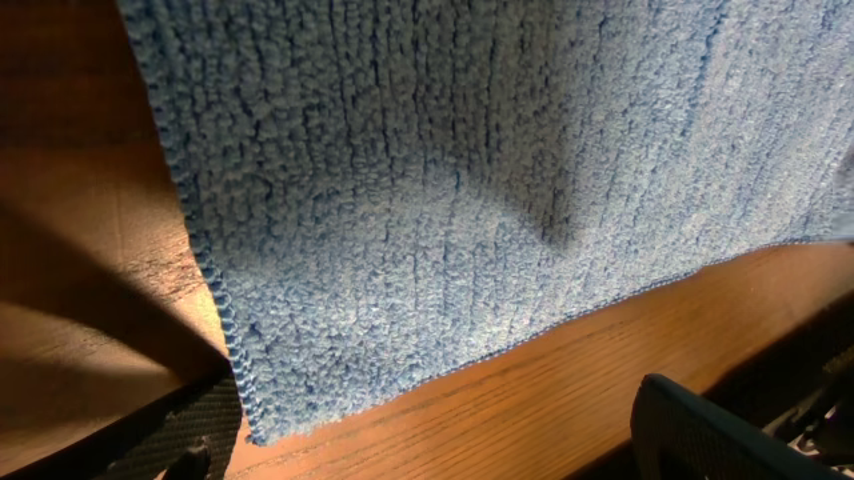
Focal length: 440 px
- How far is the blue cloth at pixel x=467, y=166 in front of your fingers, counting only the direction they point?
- 0.016 m ahead.
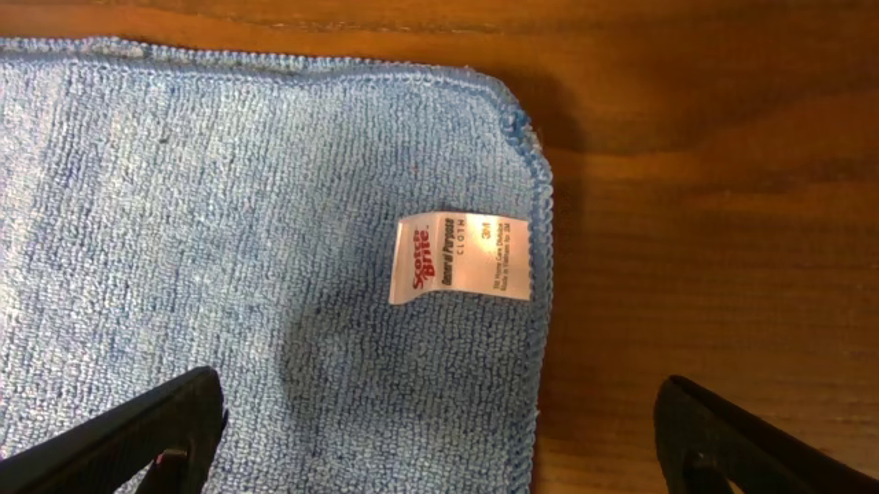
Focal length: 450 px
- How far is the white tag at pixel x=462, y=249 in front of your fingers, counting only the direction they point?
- 0.027 m ahead.
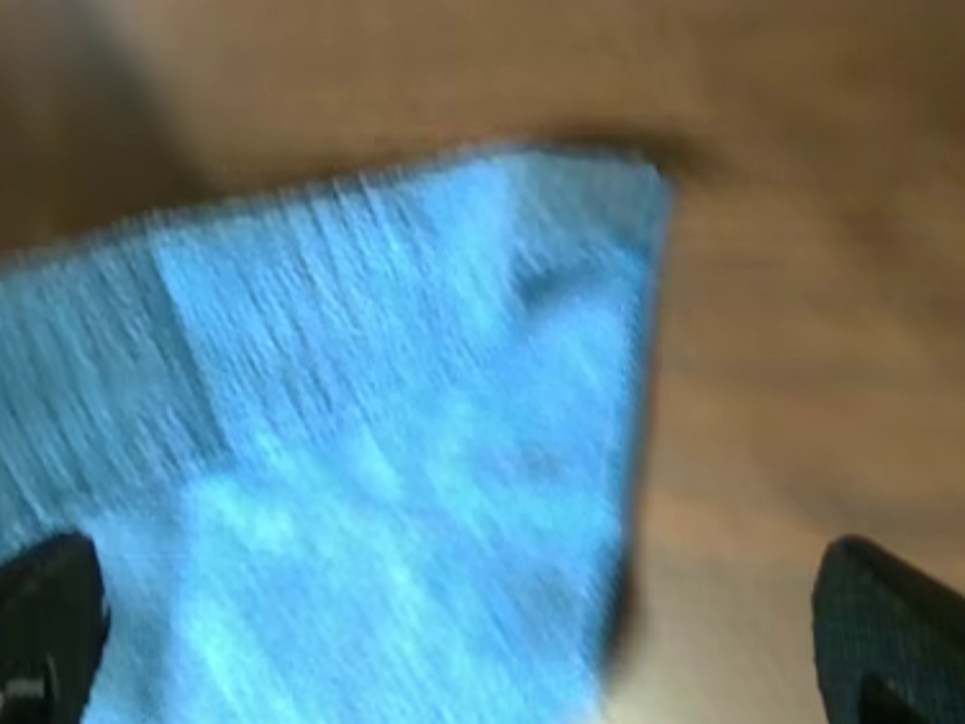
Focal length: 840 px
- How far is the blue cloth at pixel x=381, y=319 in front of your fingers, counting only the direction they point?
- 0.138 m ahead.
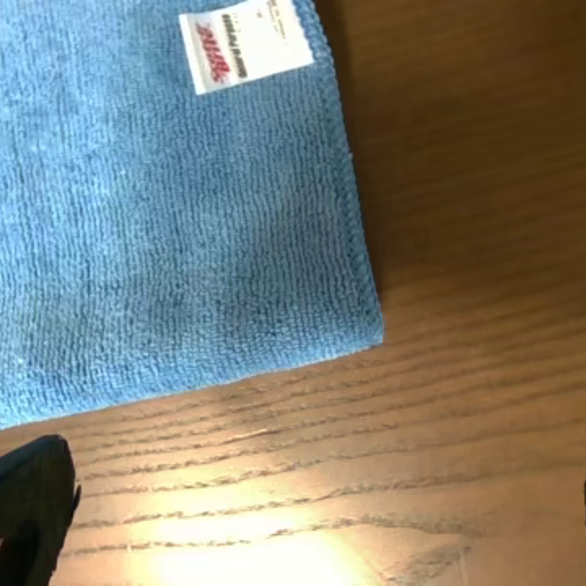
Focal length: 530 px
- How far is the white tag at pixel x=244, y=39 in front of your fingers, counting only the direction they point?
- 0.092 m ahead.
